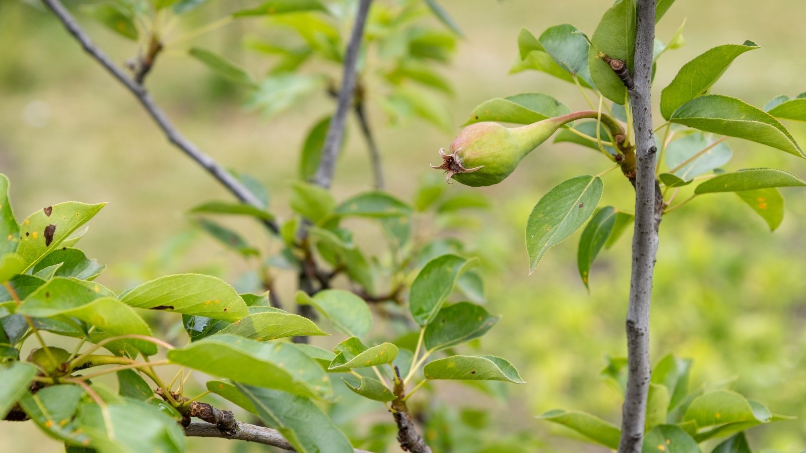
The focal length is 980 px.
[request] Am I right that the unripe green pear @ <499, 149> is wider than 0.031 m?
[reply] No
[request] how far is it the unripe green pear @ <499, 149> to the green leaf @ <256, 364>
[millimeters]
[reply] Just about 116 mm.
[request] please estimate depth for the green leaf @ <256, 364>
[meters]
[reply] Estimated at 0.290 m.
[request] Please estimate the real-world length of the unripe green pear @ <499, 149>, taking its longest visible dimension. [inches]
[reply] Probably 2.5 in.
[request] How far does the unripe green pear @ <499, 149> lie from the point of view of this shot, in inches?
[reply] The camera is 13.6 in from the unripe green pear @ <499, 149>.
